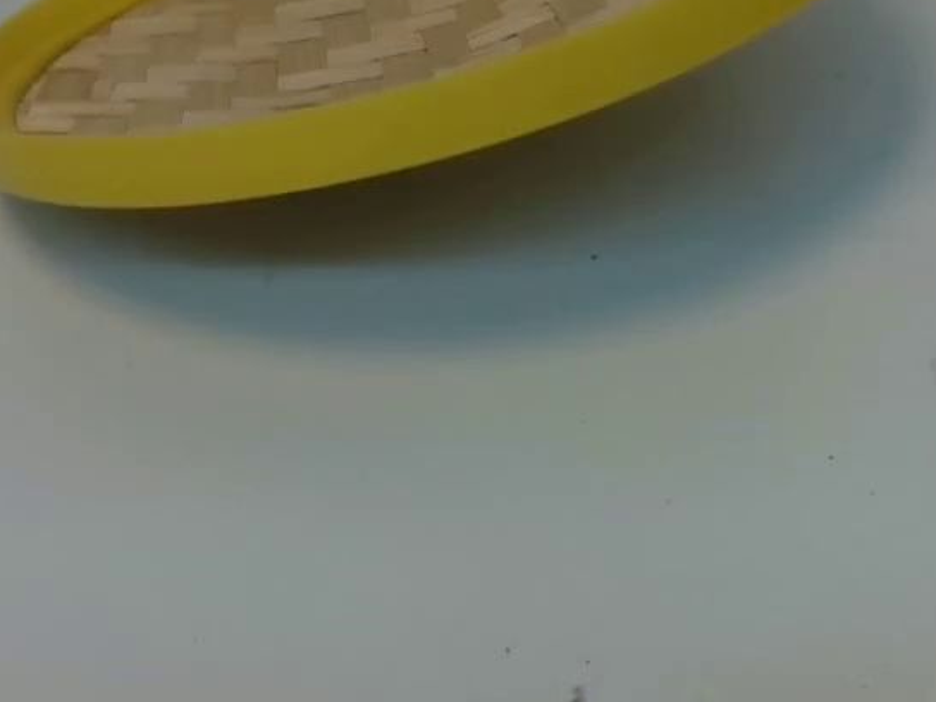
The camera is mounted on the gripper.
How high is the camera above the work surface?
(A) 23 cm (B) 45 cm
A
